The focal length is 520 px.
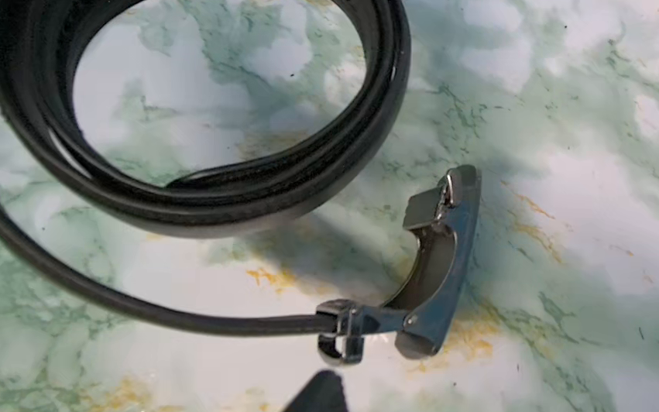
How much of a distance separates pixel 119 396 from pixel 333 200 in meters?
0.105

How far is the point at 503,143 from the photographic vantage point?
234 mm

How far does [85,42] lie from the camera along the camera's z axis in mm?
223

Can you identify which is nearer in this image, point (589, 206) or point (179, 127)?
point (589, 206)

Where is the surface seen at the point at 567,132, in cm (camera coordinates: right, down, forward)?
(11.1, -3.0, 22.6)

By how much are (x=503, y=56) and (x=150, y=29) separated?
0.621 feet

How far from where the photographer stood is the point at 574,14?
0.241m

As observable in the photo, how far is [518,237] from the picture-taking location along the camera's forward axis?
221 mm

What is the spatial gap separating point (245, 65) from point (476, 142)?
127 mm

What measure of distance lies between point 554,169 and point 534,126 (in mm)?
22

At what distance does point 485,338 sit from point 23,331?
190mm

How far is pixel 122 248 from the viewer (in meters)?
0.274

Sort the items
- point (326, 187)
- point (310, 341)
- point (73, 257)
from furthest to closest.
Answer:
point (73, 257)
point (310, 341)
point (326, 187)

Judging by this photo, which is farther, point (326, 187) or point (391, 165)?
point (391, 165)

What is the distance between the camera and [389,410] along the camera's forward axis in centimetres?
22.0

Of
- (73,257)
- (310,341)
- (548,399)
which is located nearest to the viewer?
(548,399)

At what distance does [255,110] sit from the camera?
0.277 metres

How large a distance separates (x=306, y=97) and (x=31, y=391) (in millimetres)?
151

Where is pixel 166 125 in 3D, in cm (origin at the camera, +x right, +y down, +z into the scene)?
(-7.4, -3.9, 28.8)

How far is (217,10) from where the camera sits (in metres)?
0.302

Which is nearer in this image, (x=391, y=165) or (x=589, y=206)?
(x=589, y=206)

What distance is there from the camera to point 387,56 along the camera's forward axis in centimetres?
18.2

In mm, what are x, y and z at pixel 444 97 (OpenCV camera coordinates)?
(56, -49, 250)
